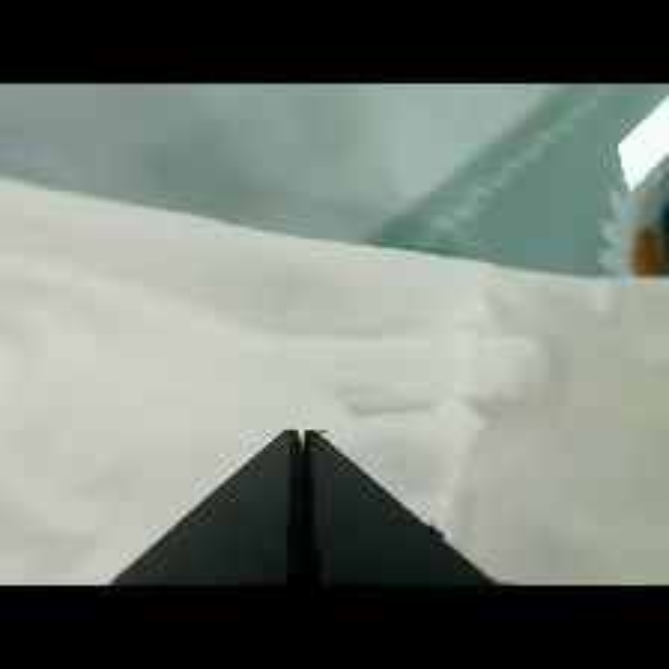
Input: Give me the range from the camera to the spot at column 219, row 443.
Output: 12.4 inches
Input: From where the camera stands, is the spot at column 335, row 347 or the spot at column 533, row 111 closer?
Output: the spot at column 335, row 347
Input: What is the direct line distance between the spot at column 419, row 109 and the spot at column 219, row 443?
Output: 7.5 inches
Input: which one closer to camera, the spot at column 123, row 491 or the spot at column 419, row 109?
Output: the spot at column 123, row 491
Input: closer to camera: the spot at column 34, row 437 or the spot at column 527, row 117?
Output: the spot at column 34, row 437
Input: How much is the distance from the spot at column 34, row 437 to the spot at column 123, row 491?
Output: 1.7 inches
